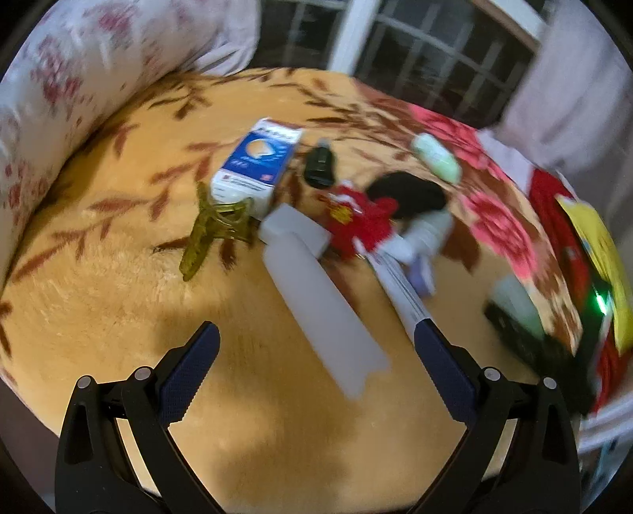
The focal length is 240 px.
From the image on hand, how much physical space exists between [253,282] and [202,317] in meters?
0.046

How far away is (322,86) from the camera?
418mm

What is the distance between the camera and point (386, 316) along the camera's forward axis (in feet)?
0.579

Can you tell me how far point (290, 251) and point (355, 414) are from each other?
0.361 ft

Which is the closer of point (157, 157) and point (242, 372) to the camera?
point (242, 372)

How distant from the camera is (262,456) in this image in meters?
0.096

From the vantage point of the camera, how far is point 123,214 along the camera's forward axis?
0.540 ft

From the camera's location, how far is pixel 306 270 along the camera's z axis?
0.491 feet

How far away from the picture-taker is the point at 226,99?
326mm

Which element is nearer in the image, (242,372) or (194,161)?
(242,372)

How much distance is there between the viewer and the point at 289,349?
13.9 centimetres

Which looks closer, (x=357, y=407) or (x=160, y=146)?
(x=357, y=407)

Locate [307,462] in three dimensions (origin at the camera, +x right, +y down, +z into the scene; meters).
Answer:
(-0.006, 0.113, 0.098)

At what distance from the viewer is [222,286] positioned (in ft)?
0.512

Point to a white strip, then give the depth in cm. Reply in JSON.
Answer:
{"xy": [320, 301], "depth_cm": 13.8}

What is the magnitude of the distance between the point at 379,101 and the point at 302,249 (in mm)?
497

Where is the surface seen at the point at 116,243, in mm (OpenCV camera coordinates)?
(-161, -11, 145)

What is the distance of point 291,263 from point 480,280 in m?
0.244
